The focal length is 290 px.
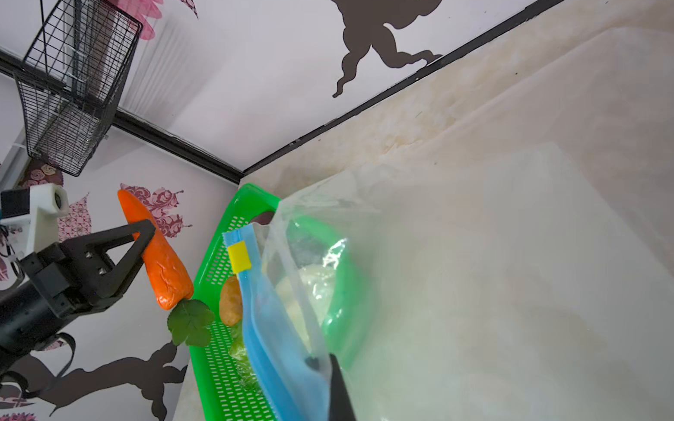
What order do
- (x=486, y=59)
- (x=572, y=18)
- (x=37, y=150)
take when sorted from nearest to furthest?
(x=572, y=18), (x=486, y=59), (x=37, y=150)

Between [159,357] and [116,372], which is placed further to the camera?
[159,357]

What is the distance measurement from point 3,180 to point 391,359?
755 mm

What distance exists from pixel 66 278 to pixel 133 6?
0.416 metres

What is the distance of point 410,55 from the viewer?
445 millimetres

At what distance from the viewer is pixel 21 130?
559mm

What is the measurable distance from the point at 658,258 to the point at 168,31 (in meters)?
0.648

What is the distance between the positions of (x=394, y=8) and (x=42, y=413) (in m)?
0.920

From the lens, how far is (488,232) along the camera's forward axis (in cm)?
28.6

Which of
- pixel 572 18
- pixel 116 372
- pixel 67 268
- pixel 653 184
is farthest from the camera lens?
pixel 116 372

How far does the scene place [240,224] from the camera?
55.4 centimetres

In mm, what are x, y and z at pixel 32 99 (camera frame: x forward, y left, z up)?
(563, 639, 218)

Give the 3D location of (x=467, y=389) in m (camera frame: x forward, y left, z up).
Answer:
(0.255, -0.109, -0.141)

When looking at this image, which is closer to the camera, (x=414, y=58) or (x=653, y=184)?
(x=653, y=184)

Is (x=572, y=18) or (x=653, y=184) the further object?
(x=572, y=18)

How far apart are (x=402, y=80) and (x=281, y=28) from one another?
20.8 cm

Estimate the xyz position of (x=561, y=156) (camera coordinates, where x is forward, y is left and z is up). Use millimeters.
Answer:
(264, -193, 44)

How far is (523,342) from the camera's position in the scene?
0.785 feet

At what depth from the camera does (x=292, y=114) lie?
0.605 metres

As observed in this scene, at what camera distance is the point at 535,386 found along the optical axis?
0.739 ft

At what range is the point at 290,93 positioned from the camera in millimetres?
559

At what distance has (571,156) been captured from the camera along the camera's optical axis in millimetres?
259

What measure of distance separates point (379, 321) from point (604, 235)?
212 millimetres
